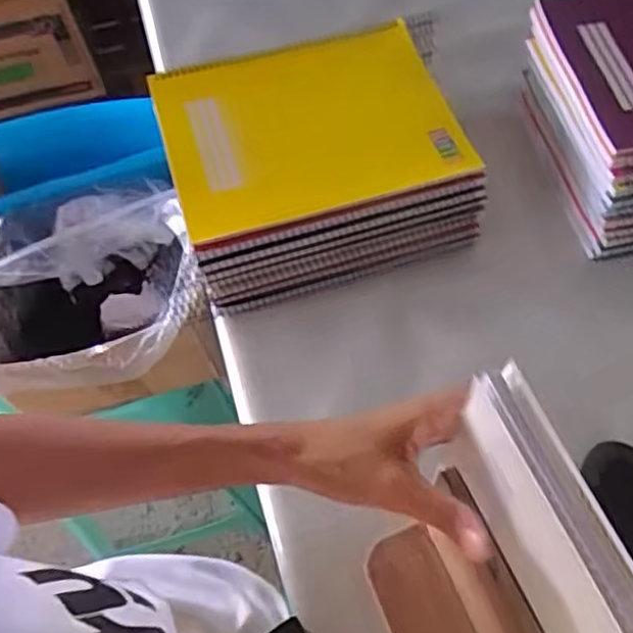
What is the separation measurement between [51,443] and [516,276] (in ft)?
1.320

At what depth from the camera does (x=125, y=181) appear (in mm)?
767

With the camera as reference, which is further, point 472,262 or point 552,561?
point 472,262

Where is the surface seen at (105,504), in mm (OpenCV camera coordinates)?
(-116, 104, 393)

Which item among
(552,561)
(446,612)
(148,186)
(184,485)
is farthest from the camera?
(148,186)

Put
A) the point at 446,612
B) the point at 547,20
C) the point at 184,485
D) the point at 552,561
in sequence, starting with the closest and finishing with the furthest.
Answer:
1. the point at 552,561
2. the point at 184,485
3. the point at 446,612
4. the point at 547,20

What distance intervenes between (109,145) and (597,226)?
20.40 inches

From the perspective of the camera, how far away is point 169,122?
0.635 meters

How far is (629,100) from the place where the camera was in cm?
53.9

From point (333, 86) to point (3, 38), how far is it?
1.087 metres

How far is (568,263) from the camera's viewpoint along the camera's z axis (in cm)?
59.5

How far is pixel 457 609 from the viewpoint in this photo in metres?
0.461

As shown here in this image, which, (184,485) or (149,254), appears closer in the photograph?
(184,485)

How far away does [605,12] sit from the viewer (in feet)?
1.871

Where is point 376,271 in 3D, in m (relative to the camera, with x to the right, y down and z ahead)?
(0.055, -0.041, 0.605)

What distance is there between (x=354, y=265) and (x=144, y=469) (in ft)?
0.902

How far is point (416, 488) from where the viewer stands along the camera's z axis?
1.189 feet

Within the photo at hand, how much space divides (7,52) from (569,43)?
1274 millimetres

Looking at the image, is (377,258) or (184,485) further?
(377,258)

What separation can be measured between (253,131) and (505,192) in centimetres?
25.0

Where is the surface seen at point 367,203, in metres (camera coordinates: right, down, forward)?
(0.041, -0.091, 0.541)

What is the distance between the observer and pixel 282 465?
1.251 ft

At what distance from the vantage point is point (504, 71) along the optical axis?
0.675 m
